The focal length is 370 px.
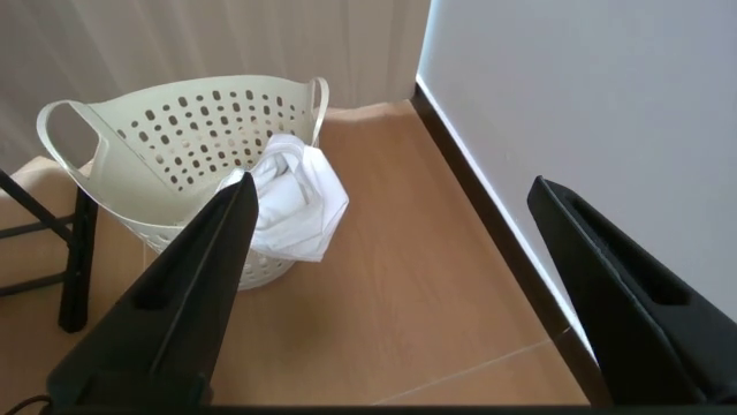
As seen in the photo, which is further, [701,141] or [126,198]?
[126,198]

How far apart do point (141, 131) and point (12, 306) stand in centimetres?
47.4

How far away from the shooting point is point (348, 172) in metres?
1.04

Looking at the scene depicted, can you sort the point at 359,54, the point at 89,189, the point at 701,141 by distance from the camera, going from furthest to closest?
1. the point at 359,54
2. the point at 89,189
3. the point at 701,141

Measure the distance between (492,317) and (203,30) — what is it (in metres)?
0.90

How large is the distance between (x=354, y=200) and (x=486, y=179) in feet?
1.10

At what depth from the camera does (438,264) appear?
86.9 cm

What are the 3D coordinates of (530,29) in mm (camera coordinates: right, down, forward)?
(286, -315, 655)

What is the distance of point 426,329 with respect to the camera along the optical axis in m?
0.78

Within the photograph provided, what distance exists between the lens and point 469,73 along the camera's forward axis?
870 mm

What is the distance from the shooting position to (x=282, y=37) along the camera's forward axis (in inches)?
35.67

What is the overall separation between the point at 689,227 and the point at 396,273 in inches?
20.77

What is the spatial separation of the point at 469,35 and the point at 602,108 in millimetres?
387

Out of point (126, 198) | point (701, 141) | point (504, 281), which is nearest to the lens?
point (701, 141)

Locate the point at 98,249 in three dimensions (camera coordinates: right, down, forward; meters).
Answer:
(-0.638, 0.099, 0.867)

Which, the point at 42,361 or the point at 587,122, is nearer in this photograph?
the point at 587,122

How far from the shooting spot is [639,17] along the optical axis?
18.66 inches

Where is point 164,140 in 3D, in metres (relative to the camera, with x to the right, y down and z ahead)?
(-0.442, -0.146, 0.798)

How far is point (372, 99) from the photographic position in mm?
1156

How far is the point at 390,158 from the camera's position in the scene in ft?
3.53

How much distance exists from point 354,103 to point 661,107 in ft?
2.69

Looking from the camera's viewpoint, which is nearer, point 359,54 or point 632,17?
point 632,17

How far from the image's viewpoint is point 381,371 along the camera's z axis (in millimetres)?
723
